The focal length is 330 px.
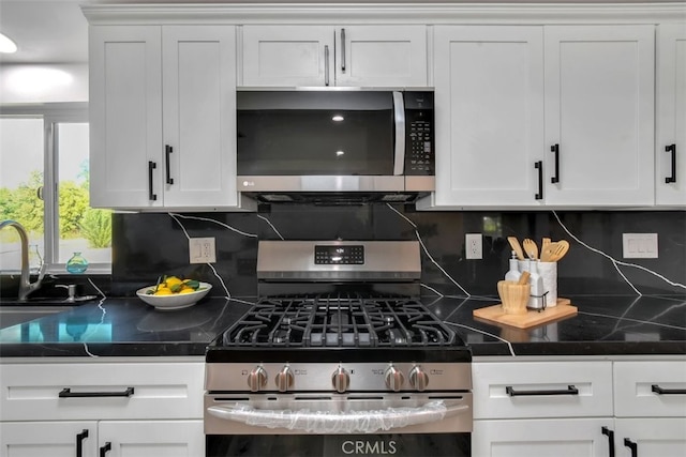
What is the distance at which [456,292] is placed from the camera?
67.6 inches

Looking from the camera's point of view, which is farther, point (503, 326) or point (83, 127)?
point (83, 127)

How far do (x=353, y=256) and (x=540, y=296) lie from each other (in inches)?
32.2

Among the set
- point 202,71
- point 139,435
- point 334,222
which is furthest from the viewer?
point 334,222

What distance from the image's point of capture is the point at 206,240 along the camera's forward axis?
171 centimetres

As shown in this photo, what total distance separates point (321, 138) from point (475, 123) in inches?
26.1

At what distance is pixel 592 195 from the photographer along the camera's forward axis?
4.68 feet

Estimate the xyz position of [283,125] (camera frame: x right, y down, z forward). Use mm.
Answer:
(-238, -412, 1339)

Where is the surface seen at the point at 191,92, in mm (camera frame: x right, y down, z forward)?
(-644, -578, 1418)

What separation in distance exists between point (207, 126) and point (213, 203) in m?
0.33

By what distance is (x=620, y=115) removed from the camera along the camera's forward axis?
1422 mm

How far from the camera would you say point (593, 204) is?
143 centimetres

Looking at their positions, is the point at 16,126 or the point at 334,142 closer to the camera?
the point at 334,142

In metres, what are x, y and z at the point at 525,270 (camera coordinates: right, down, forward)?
(0.76, 0.17, 1.39)

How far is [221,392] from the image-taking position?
101cm

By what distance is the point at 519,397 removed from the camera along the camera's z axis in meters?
1.04

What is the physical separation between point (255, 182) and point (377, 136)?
523mm

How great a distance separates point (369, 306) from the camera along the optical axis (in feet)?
4.77

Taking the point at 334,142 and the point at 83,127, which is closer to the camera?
the point at 334,142

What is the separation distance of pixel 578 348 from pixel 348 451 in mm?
777

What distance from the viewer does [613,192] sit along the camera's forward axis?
1425 millimetres

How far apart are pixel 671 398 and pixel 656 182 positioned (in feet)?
2.86

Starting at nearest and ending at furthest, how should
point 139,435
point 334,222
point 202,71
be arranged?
point 139,435, point 202,71, point 334,222
